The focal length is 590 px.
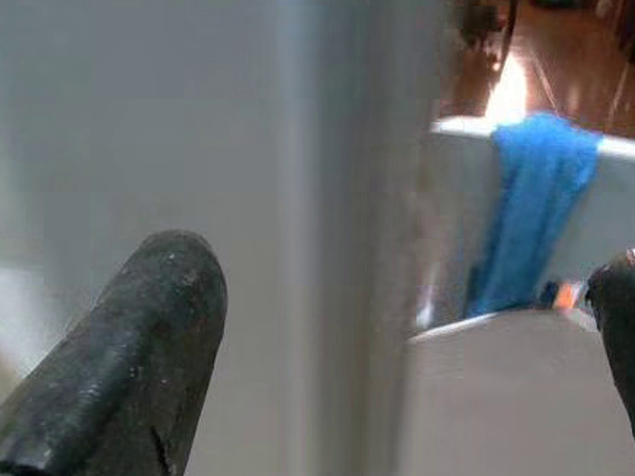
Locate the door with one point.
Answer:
[342,204]

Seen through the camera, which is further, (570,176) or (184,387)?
(570,176)

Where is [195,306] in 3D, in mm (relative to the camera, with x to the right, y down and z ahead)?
(-17, 10, 84)

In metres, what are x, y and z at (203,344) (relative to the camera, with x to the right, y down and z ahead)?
(-0.016, 0.015, 0.086)

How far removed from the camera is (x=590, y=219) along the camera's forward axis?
0.65 meters

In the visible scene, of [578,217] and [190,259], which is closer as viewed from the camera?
[190,259]

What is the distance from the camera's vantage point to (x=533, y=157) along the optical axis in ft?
2.07

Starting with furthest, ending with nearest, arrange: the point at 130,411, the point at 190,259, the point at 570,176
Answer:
the point at 570,176 > the point at 190,259 > the point at 130,411

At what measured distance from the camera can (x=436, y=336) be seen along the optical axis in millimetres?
676

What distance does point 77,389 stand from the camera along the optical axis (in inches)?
2.45

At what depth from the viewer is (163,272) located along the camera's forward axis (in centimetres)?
8.5

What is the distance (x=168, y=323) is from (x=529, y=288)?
0.69 metres

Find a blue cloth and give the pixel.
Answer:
[529, 211]

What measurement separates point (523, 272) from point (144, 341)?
0.68m

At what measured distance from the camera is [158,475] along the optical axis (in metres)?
0.07

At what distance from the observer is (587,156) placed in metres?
0.61

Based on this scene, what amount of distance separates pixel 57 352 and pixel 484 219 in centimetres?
67.9

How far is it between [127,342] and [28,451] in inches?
0.59

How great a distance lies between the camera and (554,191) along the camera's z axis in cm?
63.2
